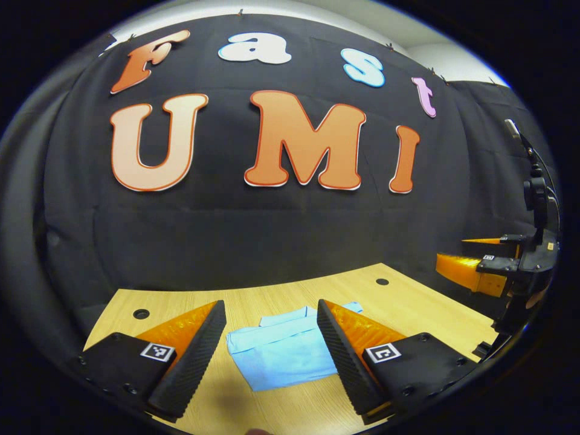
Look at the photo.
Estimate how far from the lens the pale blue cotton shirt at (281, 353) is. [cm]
approximately 33 centimeters
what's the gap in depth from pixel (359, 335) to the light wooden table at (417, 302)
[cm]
approximately 41 centimeters
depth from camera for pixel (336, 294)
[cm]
approximately 60 centimeters
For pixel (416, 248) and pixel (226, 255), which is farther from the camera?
pixel (416, 248)
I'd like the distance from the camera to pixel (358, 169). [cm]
approximately 58 centimeters
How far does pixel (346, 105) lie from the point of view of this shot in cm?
approximately 48 centimeters
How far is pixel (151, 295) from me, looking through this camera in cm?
approximately 49 centimeters
